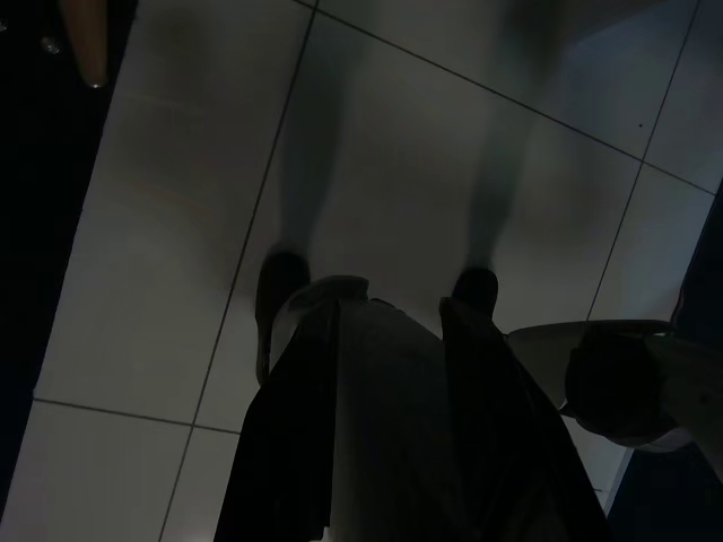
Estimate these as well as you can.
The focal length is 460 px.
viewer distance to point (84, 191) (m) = 0.52
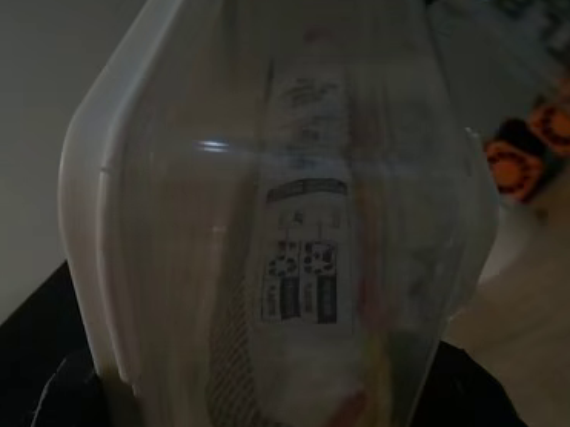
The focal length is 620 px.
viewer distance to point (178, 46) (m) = 0.10
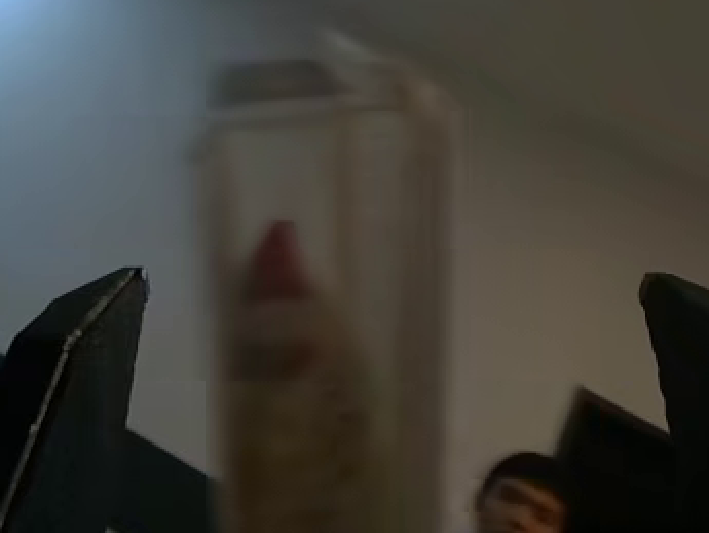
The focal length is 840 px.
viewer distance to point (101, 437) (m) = 0.09
